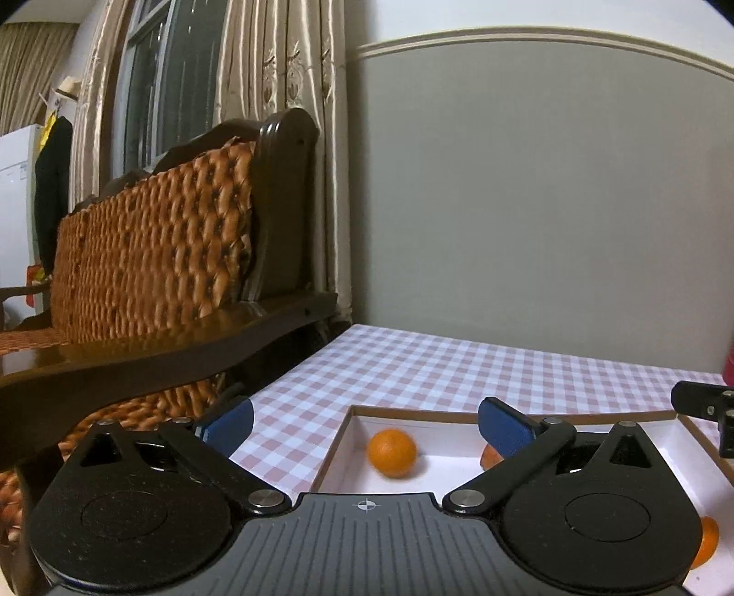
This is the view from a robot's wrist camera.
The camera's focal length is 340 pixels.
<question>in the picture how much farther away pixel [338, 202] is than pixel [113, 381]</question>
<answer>~33.8 cm.</answer>
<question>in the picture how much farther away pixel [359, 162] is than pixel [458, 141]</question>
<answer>~9.5 cm.</answer>
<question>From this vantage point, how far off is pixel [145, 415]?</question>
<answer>~57.2 cm.</answer>
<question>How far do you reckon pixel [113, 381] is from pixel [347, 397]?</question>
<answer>~25.1 cm.</answer>
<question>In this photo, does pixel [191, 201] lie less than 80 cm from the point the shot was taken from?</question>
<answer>Yes.</answer>
